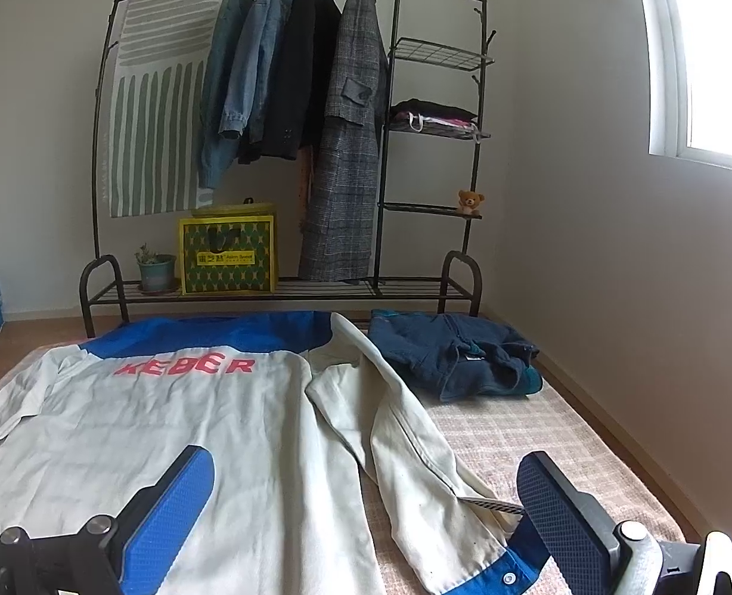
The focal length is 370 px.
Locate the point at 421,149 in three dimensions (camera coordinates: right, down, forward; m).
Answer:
(0.238, -0.642, 1.486)

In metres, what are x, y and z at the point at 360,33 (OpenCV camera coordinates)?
(-0.013, -0.772, 0.864)

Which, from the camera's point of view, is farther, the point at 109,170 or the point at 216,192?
the point at 216,192

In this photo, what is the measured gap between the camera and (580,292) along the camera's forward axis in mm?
1184

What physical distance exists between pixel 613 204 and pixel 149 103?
1.602 m

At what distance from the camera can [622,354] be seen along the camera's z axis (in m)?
0.967

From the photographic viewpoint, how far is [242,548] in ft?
0.877

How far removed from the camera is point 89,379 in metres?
0.501

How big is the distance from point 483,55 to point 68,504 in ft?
5.223

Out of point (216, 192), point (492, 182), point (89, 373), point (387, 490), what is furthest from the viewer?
point (492, 182)

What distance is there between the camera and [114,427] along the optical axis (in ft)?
1.323

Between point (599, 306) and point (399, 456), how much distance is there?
1047 mm

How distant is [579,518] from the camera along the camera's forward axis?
6.2 cm

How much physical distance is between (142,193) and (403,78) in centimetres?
109.8

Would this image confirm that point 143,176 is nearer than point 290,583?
No

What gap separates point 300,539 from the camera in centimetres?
27.4

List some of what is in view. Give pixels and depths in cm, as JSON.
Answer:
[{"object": "yellow-green bag", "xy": [227, 256], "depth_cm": 114.6}, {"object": "potted plant", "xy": [155, 270], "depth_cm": 116.2}, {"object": "black metal clothes rack", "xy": [294, 291], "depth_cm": 130.7}]

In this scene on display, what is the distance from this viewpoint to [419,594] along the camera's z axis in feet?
0.790
